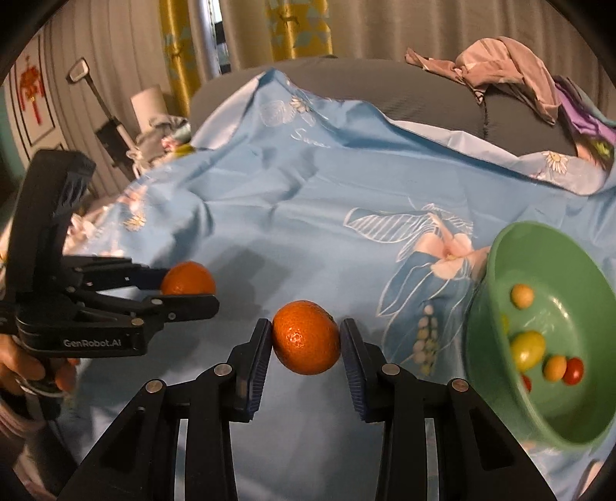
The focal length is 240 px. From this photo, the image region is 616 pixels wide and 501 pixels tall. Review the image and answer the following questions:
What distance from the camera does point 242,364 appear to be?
0.273 ft

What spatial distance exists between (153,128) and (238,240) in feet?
2.029

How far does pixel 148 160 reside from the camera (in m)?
0.547

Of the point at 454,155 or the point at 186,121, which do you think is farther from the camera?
the point at 186,121

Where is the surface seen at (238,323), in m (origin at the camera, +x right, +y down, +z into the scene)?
(-0.062, 0.054, 0.205)

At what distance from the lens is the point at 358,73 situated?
380 mm

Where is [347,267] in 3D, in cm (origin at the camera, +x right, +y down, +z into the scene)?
(4.0, 0.3, 23.2)

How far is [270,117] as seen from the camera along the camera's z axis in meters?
0.445

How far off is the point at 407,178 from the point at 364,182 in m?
0.078

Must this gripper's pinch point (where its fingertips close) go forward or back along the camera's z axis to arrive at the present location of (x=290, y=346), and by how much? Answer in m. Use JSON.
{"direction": "back", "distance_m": 0.020}

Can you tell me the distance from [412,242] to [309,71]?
0.457 meters

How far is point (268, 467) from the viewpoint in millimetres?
118

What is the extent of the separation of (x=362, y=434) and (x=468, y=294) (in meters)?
0.142

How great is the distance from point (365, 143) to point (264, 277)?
360 millimetres

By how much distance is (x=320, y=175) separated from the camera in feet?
1.166

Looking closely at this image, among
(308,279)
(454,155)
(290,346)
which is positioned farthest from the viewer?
(454,155)

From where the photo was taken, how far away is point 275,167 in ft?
1.095

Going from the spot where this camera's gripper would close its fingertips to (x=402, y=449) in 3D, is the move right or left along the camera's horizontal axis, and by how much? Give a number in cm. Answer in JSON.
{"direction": "right", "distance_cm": 2.3}

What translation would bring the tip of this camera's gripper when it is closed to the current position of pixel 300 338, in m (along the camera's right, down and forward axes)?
(-0.004, -0.001, -0.020)

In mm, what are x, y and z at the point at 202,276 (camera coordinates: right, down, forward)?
(-76, 9, 161)

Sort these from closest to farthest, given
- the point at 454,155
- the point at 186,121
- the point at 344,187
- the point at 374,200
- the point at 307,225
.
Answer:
the point at 307,225, the point at 374,200, the point at 344,187, the point at 454,155, the point at 186,121

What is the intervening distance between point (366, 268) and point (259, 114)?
16.63 inches

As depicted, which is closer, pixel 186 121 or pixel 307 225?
pixel 307 225

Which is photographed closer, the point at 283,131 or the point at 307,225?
the point at 307,225

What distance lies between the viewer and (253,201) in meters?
0.276

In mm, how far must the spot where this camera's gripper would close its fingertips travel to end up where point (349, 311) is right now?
81

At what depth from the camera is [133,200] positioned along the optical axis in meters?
0.395
